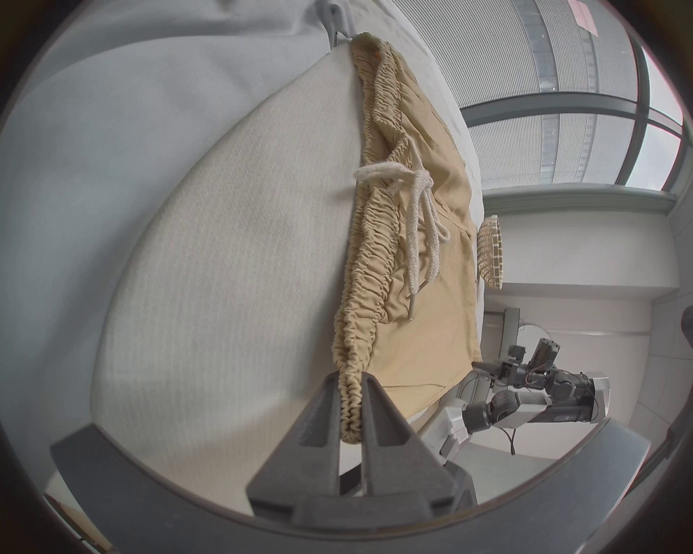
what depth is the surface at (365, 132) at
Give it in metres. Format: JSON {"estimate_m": 0.121}
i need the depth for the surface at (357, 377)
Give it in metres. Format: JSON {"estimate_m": 0.077}
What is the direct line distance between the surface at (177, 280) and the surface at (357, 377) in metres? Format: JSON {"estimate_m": 0.081}
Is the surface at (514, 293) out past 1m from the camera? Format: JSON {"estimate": true}
